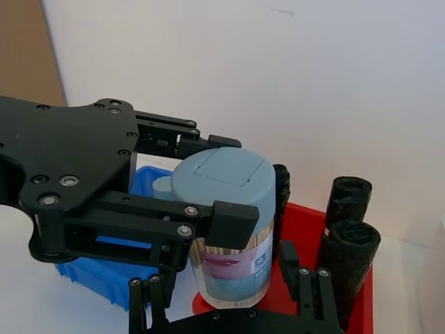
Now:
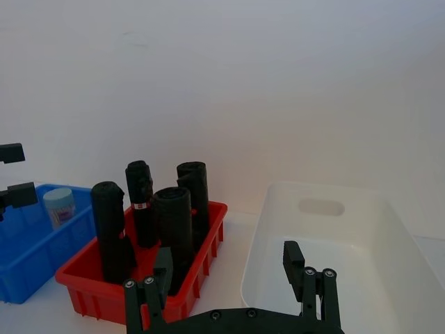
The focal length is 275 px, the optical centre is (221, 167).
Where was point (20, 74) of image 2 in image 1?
[127, 38]
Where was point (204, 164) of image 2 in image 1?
[368, 183]
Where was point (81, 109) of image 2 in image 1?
[189, 84]
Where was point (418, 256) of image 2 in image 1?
out of view
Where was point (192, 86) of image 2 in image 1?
[343, 72]
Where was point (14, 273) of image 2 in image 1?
hidden
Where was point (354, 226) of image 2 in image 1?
out of view
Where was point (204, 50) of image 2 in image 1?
[375, 24]
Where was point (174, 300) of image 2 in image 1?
out of view
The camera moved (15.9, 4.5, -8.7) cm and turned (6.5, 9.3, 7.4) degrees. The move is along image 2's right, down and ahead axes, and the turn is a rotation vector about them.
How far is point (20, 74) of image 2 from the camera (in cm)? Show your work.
Same point in image 1: (127, 38)
Lens distortion: small
Corrected for the turn = (127, 38) rotated by (-6.5, -9.3, -7.4) degrees = (65, 82)
Parallax in x = 65 − 20 = 45 px
Pixels from centre = 65 − 221 = -156 px
Depth = (focal length × move right − pixels from centre × move ahead) / parallax = (275 × 15.9 − (-156) × (-8.7)) / 45 = (4372.5 − 1357.2) / 45 = 3015.3 / 45 = 67.0 cm
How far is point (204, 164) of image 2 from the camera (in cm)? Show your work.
Same point in image 1: (368, 183)
Lens distortion: small
Corrected for the turn = (368, 183) rotated by (-6.5, -9.3, -7.4) degrees = (319, 197)
Parallax in x = 319 − 204 = 115 px
Pixels from centre = 319 − 221 = 98 px
Depth = (focal length × move right − pixels from centre × move ahead) / parallax = (275 × 15.9 − 98 × (-8.7)) / 115 = (4372.5 − (-852.6)) / 115 = 5225.1 / 115 = 45.4 cm
